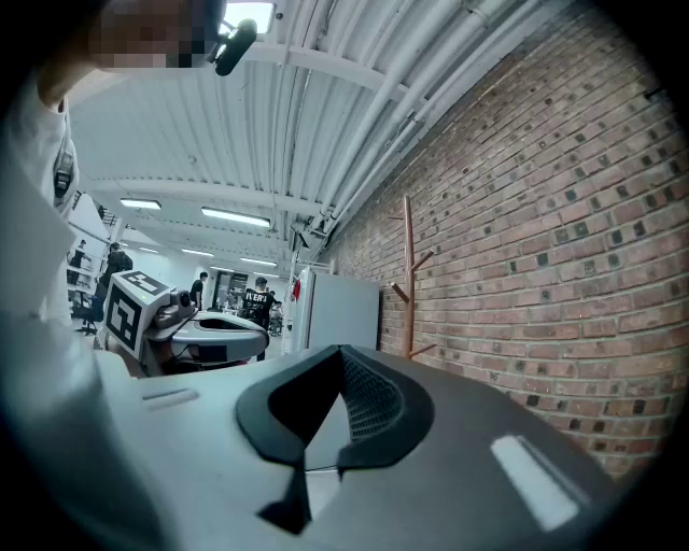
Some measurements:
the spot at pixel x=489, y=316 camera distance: 0.5 m
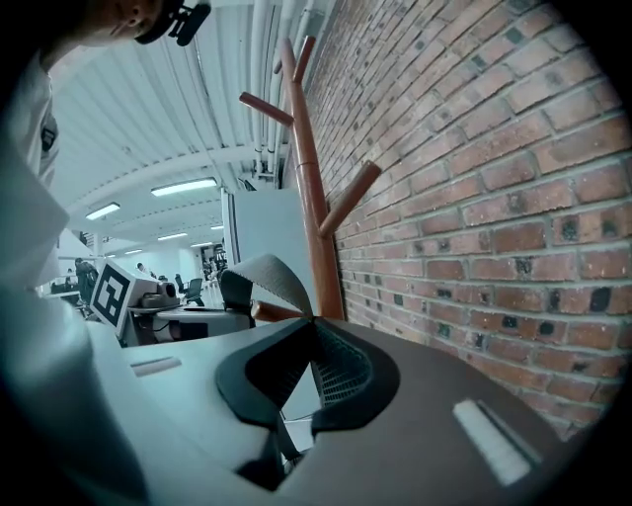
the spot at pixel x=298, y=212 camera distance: 0.8 m
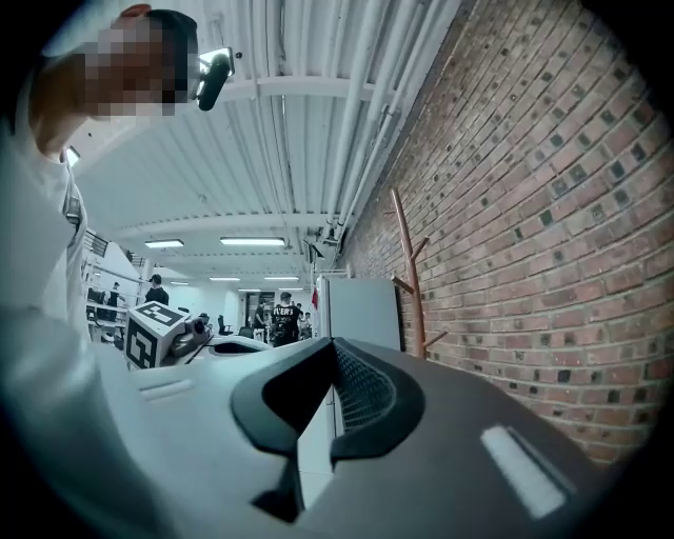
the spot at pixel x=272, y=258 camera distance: 4.2 m
